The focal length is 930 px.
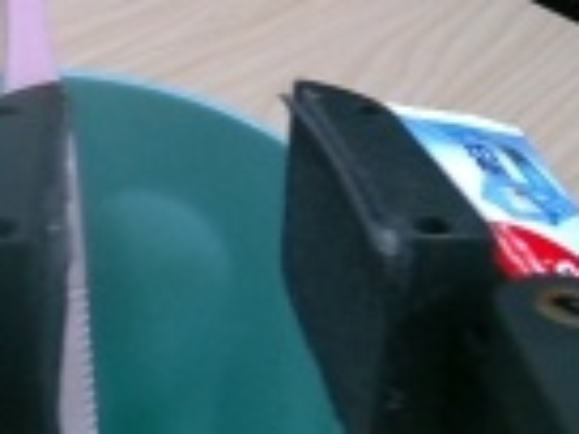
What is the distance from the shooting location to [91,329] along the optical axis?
0.176 m

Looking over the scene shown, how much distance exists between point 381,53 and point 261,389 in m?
0.277

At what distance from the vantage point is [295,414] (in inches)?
5.99

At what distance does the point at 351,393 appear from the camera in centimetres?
8.9

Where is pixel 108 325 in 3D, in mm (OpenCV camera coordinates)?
(-35, 21, 176)

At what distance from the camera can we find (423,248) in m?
0.078

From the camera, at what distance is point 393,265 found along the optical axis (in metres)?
0.078

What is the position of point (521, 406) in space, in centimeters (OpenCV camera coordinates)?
(1.5, 1.2, 6.7)

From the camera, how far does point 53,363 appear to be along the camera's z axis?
3.10 inches

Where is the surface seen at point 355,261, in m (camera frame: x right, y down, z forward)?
(0.005, 0.004, 0.086)

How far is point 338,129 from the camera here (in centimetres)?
9.5

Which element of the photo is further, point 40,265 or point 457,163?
point 457,163

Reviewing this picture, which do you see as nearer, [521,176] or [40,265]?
[40,265]

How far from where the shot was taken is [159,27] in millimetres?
382

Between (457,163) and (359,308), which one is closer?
(359,308)

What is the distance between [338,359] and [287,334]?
0.064m

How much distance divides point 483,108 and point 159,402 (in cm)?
26.1

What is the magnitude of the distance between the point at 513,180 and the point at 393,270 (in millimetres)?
258

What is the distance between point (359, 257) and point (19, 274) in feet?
0.097

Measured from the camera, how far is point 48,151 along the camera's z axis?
0.087m
